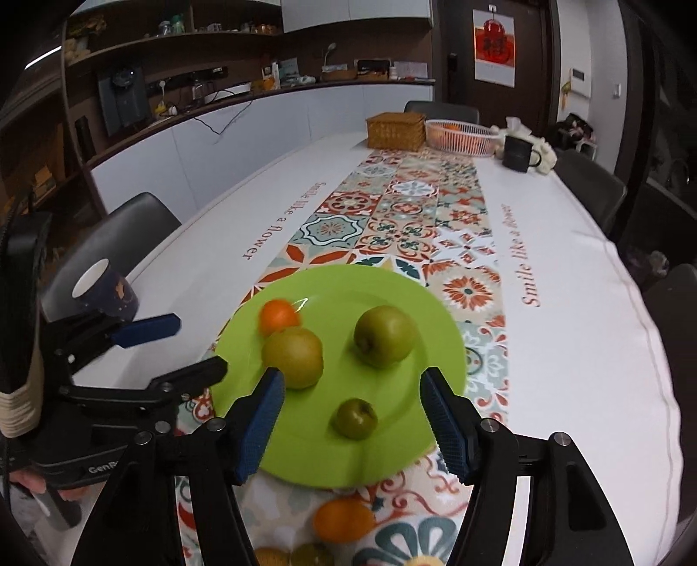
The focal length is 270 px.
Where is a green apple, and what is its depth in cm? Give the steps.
Location: (386, 333)
Edges: (356, 348), (413, 322)
Size in the image = √((413 − 356)² + (348 − 322)²) = 63 px
Real size ≈ 4.9 cm
Depth = focal length × real size / size in the image = 270 × 4.9 / 63 = 21.0 cm
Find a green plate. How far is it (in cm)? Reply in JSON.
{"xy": [306, 453], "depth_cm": 16.5}
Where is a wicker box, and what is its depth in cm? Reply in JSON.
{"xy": [390, 130], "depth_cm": 67.4}
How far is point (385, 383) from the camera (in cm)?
21.1
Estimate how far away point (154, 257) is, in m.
0.402
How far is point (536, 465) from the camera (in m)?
0.061
